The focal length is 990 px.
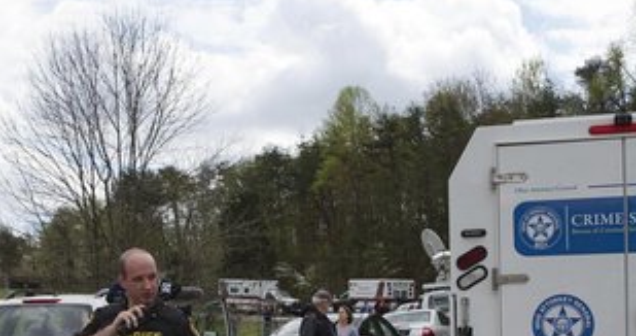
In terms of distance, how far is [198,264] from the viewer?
1109 inches

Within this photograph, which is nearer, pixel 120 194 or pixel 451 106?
pixel 120 194

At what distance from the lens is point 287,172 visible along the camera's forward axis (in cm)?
7653

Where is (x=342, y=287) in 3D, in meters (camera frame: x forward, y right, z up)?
(61.95, 1.55, -7.50)

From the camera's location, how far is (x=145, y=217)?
2610cm

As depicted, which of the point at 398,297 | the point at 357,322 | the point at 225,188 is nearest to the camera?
the point at 357,322

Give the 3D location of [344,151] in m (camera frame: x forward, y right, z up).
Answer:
(69.45, 1.87, 1.13)

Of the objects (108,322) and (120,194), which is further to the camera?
(120,194)

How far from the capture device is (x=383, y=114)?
226ft

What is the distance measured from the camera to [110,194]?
25700 millimetres

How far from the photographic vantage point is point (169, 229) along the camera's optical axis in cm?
2775

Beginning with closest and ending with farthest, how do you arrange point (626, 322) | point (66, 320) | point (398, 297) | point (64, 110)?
point (626, 322) → point (66, 320) → point (64, 110) → point (398, 297)

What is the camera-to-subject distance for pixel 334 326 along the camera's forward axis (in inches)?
554

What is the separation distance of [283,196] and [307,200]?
9.42 ft

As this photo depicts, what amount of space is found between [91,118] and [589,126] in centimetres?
2056

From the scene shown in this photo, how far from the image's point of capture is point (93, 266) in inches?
1009

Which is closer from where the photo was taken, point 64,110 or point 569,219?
point 569,219

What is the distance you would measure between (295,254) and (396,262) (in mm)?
13643

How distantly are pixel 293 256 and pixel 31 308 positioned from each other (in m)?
62.7

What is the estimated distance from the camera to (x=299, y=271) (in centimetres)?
7244

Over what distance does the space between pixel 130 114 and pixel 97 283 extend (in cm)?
440

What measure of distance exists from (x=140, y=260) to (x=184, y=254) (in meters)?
23.9

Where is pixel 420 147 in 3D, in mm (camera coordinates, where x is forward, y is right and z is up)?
(61060, 6334, 1252)
